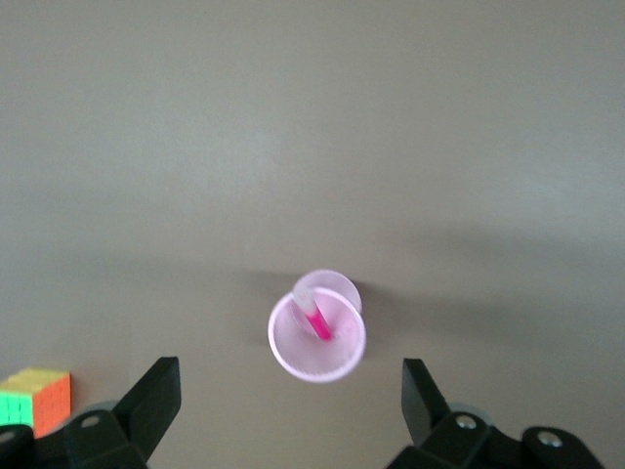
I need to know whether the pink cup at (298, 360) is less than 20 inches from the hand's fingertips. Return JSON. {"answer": true}
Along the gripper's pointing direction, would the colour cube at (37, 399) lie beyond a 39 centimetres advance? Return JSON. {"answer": false}
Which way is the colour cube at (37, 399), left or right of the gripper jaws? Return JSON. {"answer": "left"}
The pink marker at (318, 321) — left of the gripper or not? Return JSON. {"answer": false}
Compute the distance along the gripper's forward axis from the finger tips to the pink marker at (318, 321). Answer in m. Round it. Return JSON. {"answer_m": 0.22}
